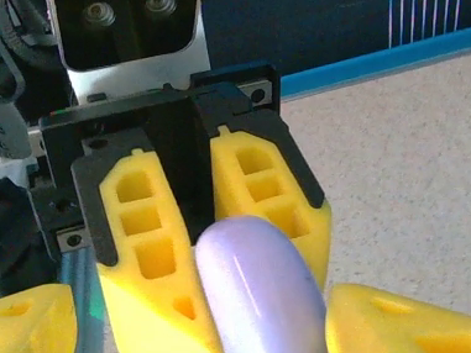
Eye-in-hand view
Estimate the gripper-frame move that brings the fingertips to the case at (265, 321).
0.014 m right, 0.008 m down and 0.004 m forward
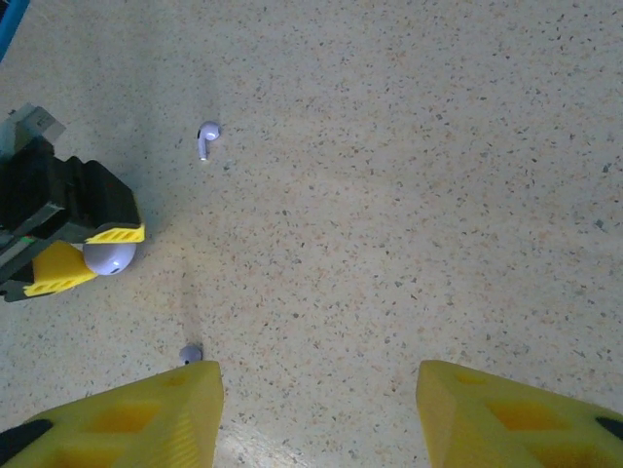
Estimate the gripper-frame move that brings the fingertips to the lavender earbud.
0.091 m left, 0.006 m up and 0.257 m forward
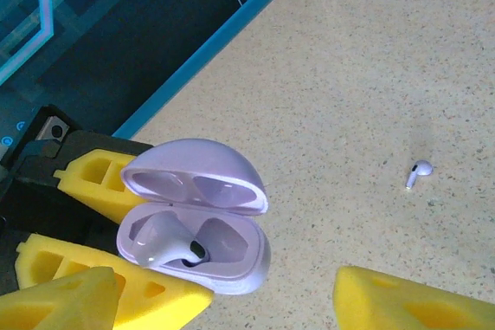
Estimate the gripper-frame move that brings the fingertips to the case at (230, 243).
0.002 m right, 0.002 m up and 0.014 m forward
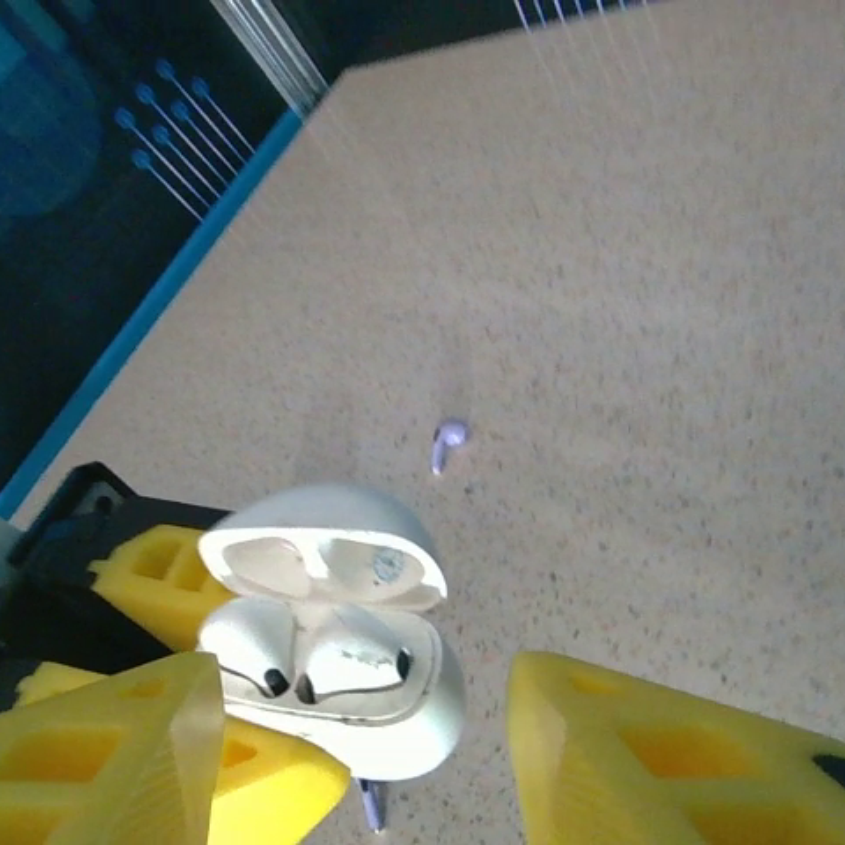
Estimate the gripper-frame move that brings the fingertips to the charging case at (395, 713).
0.005 m right, 0.011 m down and 0.005 m forward
